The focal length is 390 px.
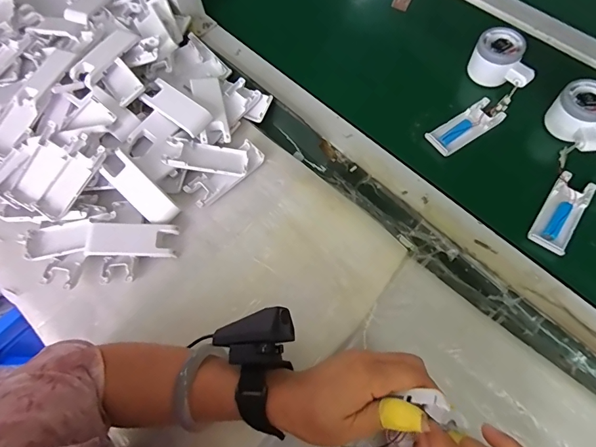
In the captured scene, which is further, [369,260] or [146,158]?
[146,158]

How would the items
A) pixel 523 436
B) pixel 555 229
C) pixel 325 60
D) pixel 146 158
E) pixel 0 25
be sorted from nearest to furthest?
pixel 523 436
pixel 555 229
pixel 146 158
pixel 0 25
pixel 325 60

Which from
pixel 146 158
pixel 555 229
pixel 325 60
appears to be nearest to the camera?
pixel 555 229

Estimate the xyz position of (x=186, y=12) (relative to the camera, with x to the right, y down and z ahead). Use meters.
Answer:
(-0.171, -0.325, 0.597)

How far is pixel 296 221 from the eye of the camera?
452 mm

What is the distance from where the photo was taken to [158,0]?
58.3 centimetres

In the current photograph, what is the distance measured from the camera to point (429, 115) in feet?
1.691

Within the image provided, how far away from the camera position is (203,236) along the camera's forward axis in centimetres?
46.6

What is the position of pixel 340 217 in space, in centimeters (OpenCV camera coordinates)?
(4.9, -0.7, 45.1)

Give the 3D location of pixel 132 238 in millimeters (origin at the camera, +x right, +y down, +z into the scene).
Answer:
(-194, 17, 455)

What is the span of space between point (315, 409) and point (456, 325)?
0.198 meters

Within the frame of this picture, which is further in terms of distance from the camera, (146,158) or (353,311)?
(146,158)

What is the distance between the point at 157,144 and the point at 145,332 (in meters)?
0.231

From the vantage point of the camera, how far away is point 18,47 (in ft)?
1.956

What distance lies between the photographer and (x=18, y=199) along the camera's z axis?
46.7 centimetres

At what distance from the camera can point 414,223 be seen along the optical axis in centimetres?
46.0

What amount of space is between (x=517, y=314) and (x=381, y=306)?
0.143m

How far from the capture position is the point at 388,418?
0.270 meters

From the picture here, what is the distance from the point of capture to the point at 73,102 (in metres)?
0.511

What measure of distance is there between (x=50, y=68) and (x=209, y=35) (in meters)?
0.229

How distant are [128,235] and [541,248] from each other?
47.4 cm

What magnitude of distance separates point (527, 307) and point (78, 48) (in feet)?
2.178

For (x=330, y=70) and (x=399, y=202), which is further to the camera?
(x=330, y=70)
